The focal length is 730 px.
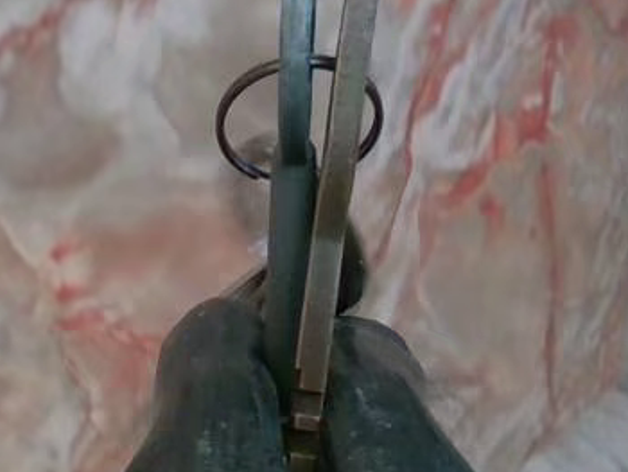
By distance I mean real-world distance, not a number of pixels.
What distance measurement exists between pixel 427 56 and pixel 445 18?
0.03 metres

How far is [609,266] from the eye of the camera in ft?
2.54

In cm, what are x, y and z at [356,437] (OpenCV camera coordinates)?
(0.4, 1.9, 6.7)

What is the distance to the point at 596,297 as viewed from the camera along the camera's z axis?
0.78m

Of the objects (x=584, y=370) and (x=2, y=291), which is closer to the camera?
(x=2, y=291)

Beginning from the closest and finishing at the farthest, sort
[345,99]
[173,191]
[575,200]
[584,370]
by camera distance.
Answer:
[345,99]
[173,191]
[575,200]
[584,370]

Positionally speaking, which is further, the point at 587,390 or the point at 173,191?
the point at 587,390

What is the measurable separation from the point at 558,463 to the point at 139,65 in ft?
2.98

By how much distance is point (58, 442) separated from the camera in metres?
0.38

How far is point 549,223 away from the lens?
66.6 centimetres

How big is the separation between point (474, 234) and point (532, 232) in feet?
0.28

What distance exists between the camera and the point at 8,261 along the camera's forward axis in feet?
1.10

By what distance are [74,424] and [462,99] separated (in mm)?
344

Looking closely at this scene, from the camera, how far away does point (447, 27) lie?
50.2 centimetres

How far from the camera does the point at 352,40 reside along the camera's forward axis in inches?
2.94

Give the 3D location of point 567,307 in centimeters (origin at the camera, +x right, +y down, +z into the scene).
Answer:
(25.0, 7.3, 74.5)

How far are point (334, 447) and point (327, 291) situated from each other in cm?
1.5

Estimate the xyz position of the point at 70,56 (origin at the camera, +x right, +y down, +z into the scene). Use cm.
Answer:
(-11.4, -8.4, 33.2)

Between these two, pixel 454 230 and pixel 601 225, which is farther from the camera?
pixel 601 225

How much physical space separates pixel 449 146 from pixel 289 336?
1.567 ft

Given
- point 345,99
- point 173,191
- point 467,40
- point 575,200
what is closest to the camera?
point 345,99

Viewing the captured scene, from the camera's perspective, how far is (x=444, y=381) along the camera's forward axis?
2.065ft

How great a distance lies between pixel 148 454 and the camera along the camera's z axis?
63 mm
